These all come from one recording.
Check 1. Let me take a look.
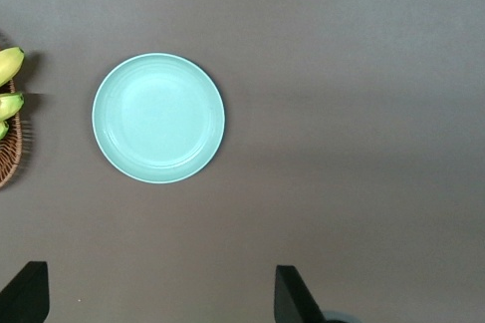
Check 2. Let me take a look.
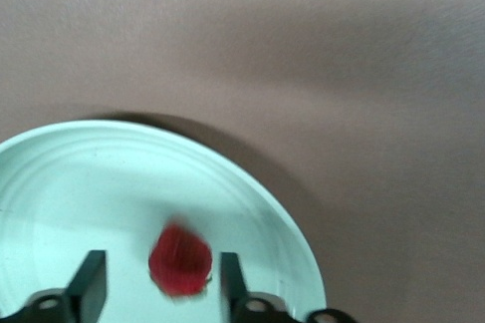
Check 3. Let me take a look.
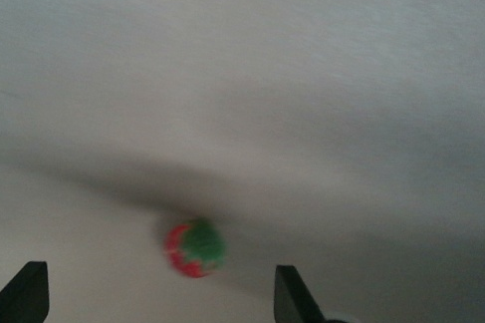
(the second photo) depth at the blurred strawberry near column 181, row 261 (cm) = 15.9
